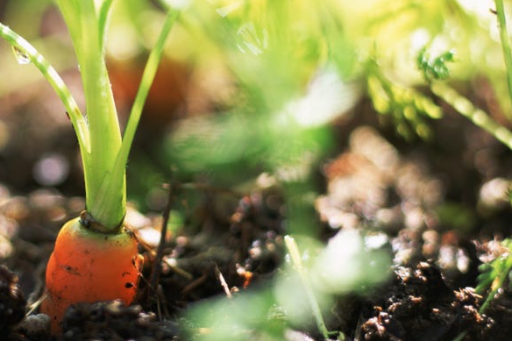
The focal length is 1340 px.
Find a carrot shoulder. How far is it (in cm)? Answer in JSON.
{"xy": [89, 268], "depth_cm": 32.7}
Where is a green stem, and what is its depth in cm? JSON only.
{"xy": [167, 31], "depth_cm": 30.3}
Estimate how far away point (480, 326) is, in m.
0.320
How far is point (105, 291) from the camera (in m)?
0.329
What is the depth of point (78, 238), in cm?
32.9
